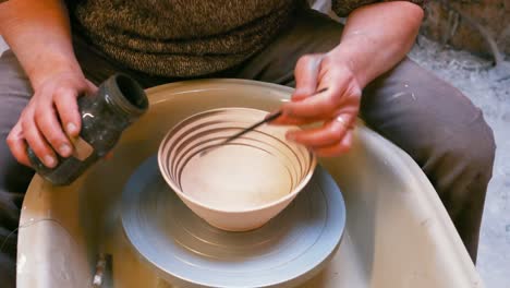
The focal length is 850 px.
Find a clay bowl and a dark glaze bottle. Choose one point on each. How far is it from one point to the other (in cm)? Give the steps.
Clay bowl: pixel (233, 168), depth: about 103.5 cm
Dark glaze bottle: pixel (97, 128), depth: about 91.1 cm
Difference across the image: about 15.1 cm
Depth difference = 103.5 - 91.1 = 12.4 cm
Distance = sqrt(difference across the image^2 + depth difference^2) = sqrt(15.1^2 + 12.4^2) = 19.5 cm
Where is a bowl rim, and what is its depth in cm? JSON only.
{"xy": [232, 211], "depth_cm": 91.9}
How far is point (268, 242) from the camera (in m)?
0.98
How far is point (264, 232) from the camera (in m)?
0.99
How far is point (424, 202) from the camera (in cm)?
95.6
